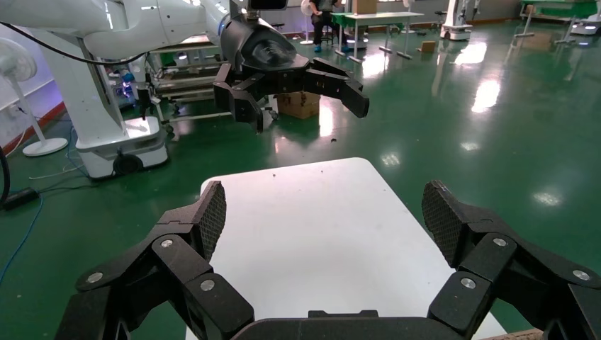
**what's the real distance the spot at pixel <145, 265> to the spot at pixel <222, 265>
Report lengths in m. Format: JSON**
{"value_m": 0.542}

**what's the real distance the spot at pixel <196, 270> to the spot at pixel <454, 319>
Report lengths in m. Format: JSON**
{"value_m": 0.067}

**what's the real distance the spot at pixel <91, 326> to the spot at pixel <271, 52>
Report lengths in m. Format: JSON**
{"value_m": 0.336}

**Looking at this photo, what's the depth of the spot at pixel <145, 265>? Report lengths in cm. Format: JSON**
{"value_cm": 9.8}

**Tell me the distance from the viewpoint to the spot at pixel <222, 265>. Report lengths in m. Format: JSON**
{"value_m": 0.606}

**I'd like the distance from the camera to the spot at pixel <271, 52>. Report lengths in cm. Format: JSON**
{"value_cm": 35.7}

